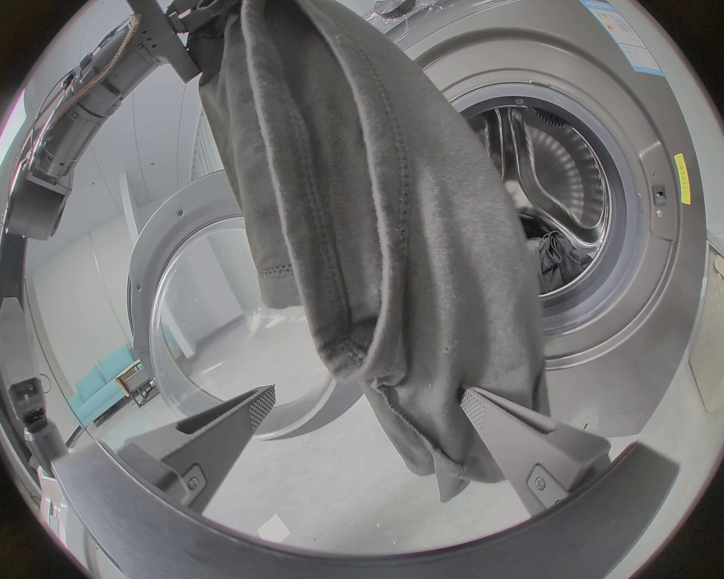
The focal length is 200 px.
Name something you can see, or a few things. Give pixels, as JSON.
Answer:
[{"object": "ribbed drum", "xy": [573, 189]}]

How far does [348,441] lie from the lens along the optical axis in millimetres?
494

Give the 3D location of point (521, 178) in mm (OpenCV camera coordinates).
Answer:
(355, -247, 331)

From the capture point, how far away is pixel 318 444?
51.2 centimetres

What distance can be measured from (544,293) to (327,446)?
2.212ft

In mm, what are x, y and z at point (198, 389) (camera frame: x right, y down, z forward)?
(-267, 163, 236)

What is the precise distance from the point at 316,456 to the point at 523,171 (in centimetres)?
92.6

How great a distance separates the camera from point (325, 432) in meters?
0.55

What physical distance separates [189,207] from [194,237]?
4.5 cm

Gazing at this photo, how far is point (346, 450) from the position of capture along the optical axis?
46.4 centimetres

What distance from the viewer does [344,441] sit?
49.9 cm

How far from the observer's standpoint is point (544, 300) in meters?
0.25

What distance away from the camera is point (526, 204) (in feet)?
1.16

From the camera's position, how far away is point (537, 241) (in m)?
0.28
